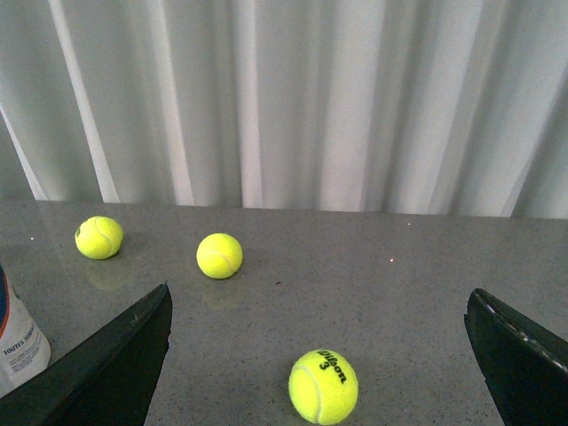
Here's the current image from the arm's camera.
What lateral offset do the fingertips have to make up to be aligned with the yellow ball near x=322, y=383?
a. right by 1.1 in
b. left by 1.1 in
a. right by 1.1 in
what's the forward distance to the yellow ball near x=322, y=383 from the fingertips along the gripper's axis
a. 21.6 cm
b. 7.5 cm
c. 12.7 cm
c. 12.7 cm
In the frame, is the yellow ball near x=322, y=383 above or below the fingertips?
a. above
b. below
b. below
